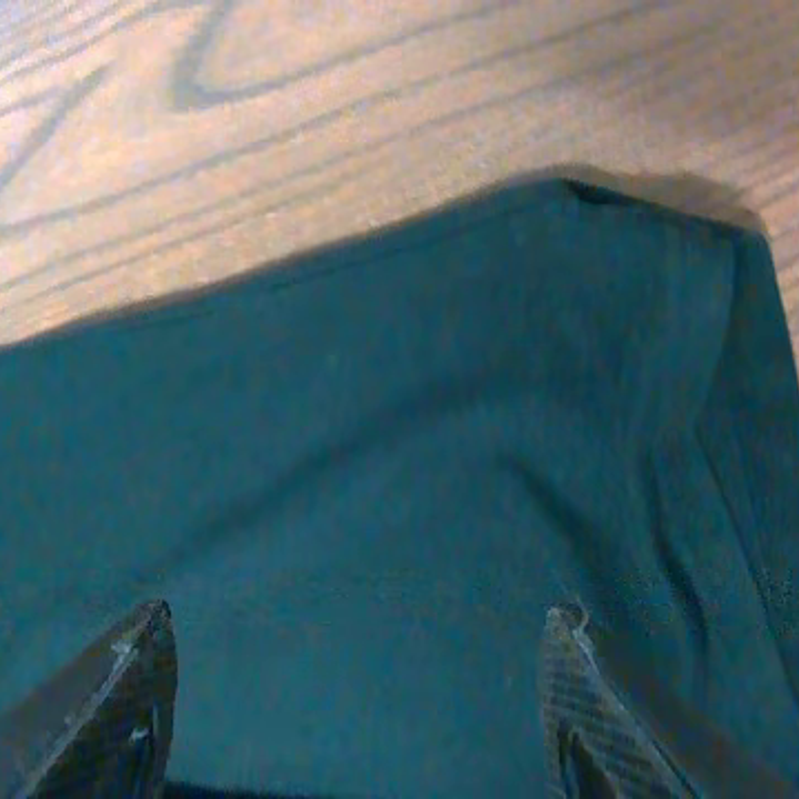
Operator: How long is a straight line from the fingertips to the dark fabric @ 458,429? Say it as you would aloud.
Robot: seven inches
